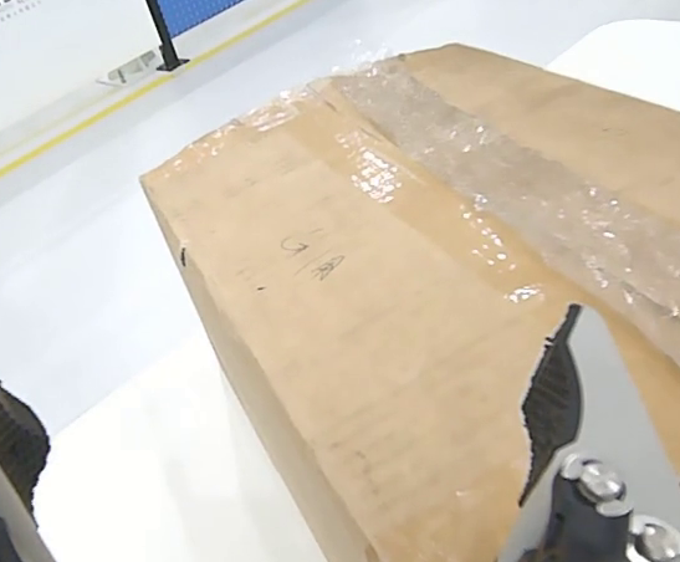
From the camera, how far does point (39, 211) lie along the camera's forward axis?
2.100 meters

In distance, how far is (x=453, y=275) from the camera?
233 mm

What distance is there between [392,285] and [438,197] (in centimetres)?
5.7

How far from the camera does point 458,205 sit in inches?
10.35

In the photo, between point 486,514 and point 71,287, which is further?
point 71,287

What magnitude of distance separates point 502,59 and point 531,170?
146 mm

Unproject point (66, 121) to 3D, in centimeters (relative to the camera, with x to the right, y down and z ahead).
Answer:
(-131.4, -77.5, 272.5)

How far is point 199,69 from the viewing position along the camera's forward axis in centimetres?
297.1

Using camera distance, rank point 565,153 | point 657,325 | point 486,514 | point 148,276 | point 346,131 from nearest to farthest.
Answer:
point 486,514
point 657,325
point 565,153
point 346,131
point 148,276

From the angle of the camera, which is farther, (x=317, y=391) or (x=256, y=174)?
(x=256, y=174)

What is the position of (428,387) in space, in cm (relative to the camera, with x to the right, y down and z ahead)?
(2.8, 3.4, 19.5)

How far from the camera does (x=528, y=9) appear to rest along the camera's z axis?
261.8 centimetres

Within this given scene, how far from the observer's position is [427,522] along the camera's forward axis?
0.160 metres

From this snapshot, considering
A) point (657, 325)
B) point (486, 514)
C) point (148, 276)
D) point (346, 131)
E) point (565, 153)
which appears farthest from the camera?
point (148, 276)

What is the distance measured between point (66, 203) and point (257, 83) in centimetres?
101.9

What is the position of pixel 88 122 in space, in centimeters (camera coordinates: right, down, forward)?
(-119.6, -76.2, 272.0)

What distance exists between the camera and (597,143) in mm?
281

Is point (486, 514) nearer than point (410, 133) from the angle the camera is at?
Yes

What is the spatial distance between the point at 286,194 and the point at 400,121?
0.255 ft

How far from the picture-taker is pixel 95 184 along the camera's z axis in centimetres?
216.5

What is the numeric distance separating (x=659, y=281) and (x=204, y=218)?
0.659ft

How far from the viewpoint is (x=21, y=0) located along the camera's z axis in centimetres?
238.0

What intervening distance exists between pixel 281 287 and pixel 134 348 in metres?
1.251
